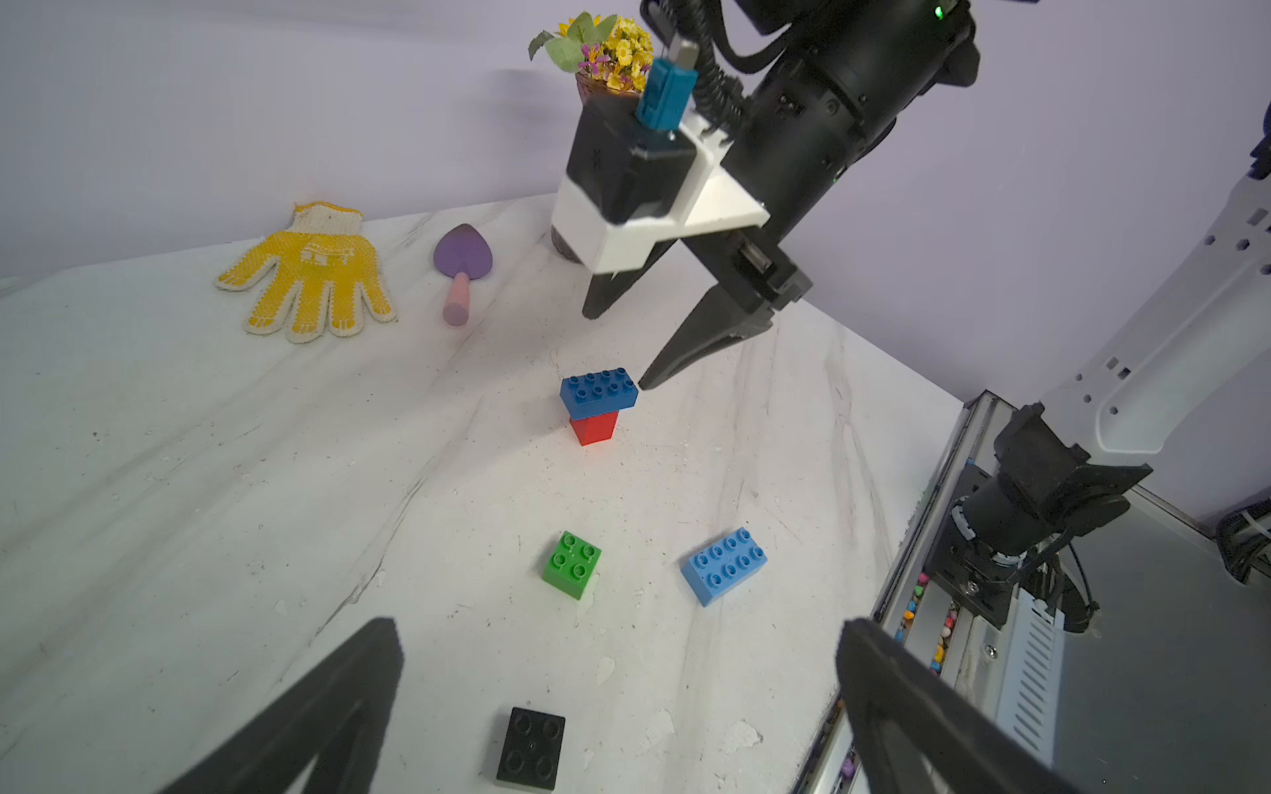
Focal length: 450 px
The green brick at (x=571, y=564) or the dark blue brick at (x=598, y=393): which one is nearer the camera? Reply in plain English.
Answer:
From the camera's viewpoint, the closer of the green brick at (x=571, y=564) and the dark blue brick at (x=598, y=393) is the green brick.
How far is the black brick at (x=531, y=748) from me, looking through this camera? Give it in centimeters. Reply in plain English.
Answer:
The camera depth at the black brick at (x=531, y=748) is 24.7 centimeters.
